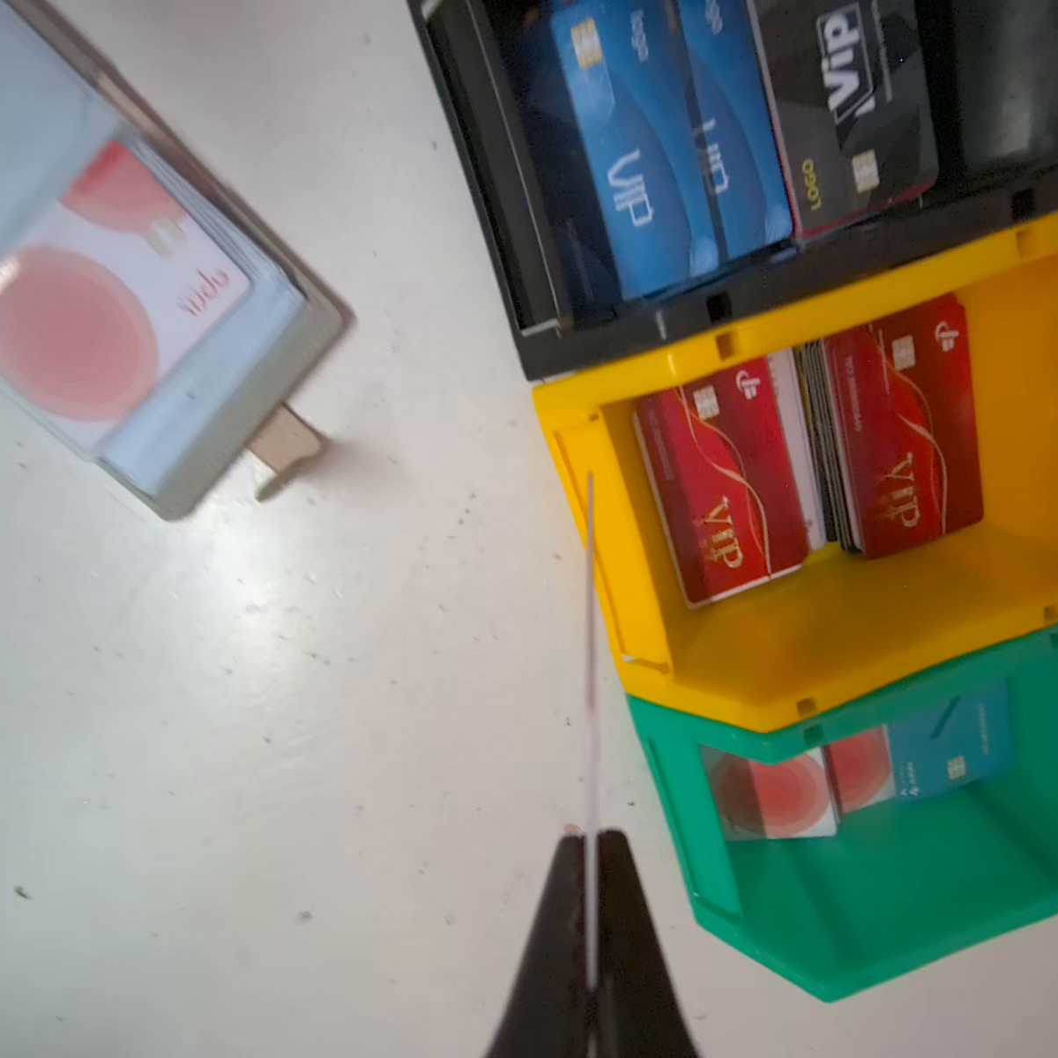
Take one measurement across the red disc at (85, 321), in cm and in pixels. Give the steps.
Real size ≈ 5.2 cm
Opposite edges: (18, 392), (122, 283)
Size in the image = √((122 - 18)² + (392 - 283)²) = 151 px
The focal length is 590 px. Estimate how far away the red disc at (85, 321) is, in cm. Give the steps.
Distance = focal length × real size / size in the image = 590 × 5.2 / 151 = 20.3 cm
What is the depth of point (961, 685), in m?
0.200
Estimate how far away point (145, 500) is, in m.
0.227
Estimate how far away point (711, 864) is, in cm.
25.8
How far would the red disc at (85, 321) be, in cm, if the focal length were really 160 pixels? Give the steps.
Distance = focal length × real size / size in the image = 160 × 5.2 / 151 = 5.5 cm
